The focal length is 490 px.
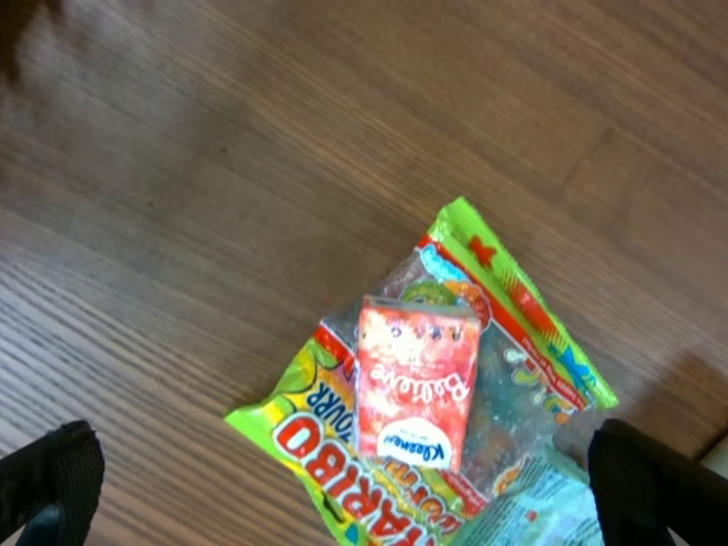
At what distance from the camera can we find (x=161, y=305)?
0.25 meters

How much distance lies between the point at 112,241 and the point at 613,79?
273 mm

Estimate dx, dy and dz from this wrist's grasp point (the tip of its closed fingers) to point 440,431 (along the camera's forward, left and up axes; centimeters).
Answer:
(12.5, -3.8, -3.7)

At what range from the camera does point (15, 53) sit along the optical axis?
0.23 m

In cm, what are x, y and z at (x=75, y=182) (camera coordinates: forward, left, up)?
(23.8, 14.3, 4.5)

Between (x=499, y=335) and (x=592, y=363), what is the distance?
8.1 centimetres

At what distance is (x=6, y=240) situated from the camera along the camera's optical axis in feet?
0.78

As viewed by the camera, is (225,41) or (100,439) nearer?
(225,41)

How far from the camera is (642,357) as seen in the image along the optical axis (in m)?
0.29

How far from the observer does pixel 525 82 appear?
25.7cm

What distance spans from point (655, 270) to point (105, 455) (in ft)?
1.06

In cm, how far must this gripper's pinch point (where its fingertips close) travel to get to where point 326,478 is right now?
17.0

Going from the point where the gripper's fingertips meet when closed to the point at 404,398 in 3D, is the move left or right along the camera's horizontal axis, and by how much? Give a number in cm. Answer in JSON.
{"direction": "right", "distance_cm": 2.2}

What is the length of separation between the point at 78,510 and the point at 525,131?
0.822ft

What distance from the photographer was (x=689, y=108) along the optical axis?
270mm

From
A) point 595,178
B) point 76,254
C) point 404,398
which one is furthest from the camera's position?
point 595,178

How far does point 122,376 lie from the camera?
0.26 meters

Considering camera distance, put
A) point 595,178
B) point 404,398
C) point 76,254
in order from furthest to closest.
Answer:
point 595,178 → point 76,254 → point 404,398

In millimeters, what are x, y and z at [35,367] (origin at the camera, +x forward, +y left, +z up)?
(249, 171, -49)

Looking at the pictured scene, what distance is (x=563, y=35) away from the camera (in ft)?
0.84

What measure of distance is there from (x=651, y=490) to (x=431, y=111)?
21.1 centimetres

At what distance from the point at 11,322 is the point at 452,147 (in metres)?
0.24

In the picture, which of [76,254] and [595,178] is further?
[595,178]

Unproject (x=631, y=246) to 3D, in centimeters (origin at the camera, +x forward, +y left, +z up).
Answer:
(27.8, -14.9, 1.5)

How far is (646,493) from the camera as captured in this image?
0.261 ft

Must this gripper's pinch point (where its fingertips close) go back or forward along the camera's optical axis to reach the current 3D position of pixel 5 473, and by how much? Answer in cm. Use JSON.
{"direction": "back", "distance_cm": 2.6}

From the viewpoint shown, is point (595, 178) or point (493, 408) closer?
point (493, 408)
